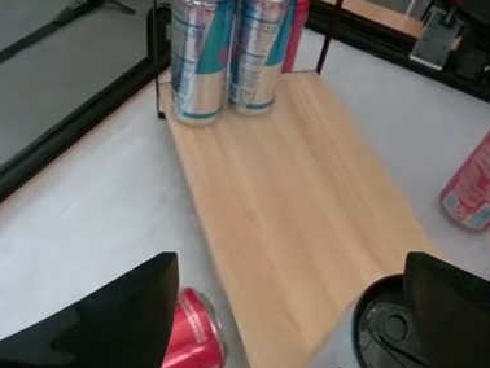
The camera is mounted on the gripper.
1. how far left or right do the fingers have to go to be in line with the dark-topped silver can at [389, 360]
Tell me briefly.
3.8 centimetres to the right, approximately.
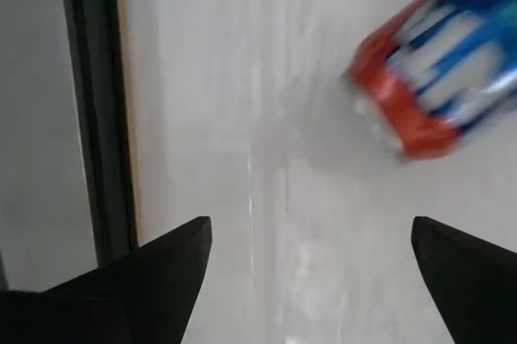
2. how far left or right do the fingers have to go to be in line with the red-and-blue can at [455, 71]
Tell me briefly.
5.3 centimetres to the right, approximately.
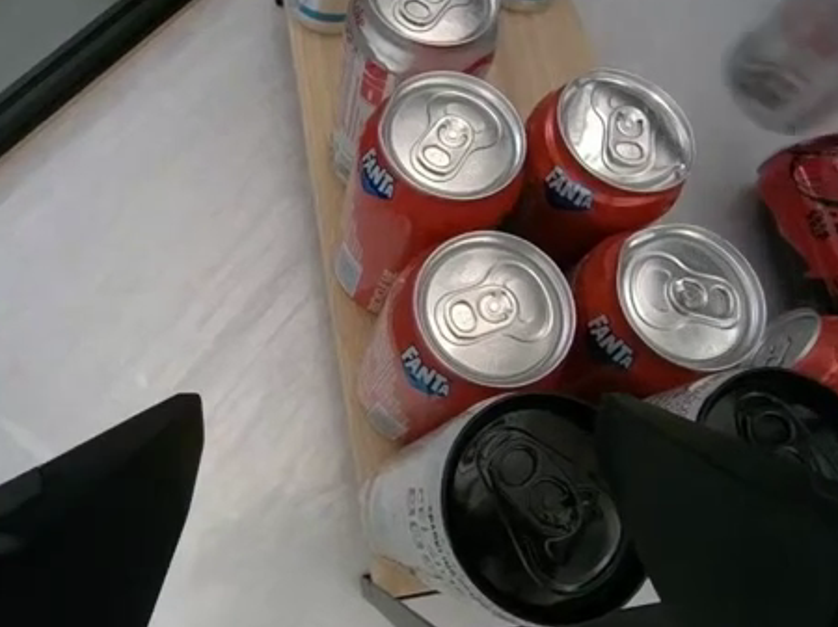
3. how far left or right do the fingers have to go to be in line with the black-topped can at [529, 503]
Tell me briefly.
3.6 centimetres to the right, approximately.
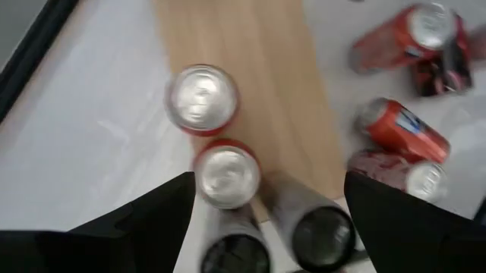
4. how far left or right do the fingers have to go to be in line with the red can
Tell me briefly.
4.5 centimetres to the left, approximately.
